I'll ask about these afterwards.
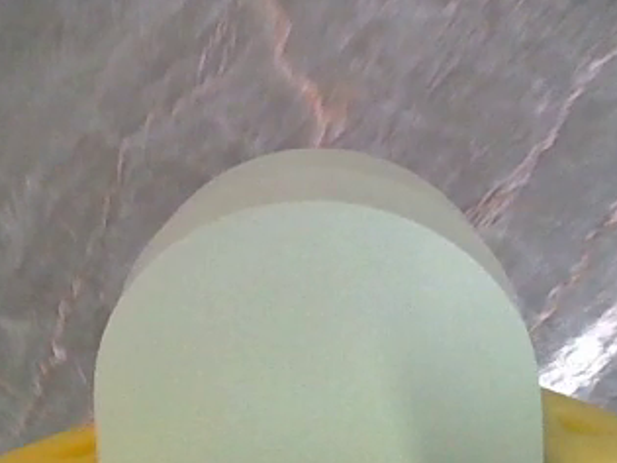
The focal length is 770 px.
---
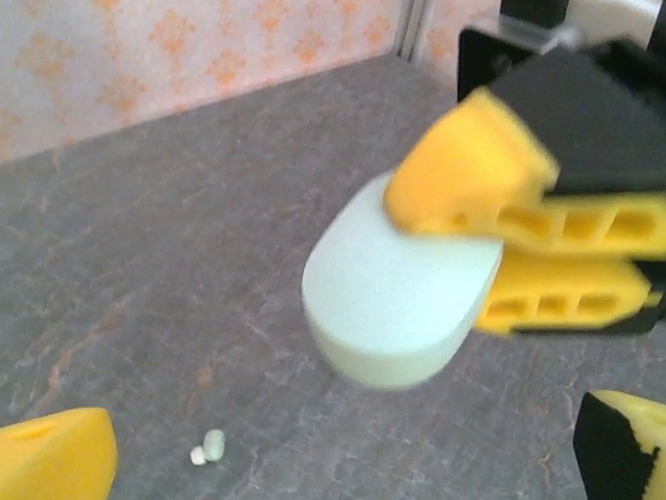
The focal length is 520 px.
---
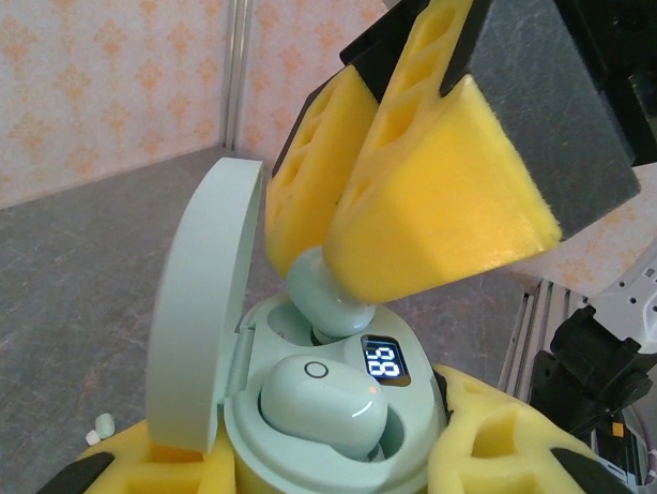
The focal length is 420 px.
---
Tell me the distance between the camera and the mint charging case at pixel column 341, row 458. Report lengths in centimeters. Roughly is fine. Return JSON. {"answer_cm": 6}
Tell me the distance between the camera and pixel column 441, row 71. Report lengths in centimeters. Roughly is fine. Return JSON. {"answer_cm": 7}
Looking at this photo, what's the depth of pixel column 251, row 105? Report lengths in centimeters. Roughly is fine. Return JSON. {"answer_cm": 93}
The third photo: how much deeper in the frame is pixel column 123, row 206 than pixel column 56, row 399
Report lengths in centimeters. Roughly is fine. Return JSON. {"answer_cm": 28}
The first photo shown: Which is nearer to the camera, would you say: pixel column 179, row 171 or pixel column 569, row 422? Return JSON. {"answer": "pixel column 569, row 422"}
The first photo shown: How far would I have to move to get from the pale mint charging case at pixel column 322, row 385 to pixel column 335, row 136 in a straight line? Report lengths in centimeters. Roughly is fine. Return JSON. {"answer_cm": 11}
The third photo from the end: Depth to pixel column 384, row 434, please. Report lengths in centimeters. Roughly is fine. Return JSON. {"answer_cm": 7}
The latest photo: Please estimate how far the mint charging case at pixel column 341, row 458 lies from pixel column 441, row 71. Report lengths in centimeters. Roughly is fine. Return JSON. {"answer_cm": 7}
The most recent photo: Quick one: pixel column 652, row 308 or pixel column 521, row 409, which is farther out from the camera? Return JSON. {"answer": "pixel column 652, row 308"}
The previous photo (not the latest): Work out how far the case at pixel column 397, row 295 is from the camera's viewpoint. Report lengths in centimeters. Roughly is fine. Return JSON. {"answer_cm": 12}
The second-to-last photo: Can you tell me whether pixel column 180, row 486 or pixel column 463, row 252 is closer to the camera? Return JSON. {"answer": "pixel column 463, row 252"}
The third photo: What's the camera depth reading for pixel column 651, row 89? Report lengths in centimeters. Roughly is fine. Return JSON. {"answer_cm": 10}
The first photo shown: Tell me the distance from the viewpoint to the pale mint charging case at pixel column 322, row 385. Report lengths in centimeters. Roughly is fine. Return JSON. {"answer_cm": 7}
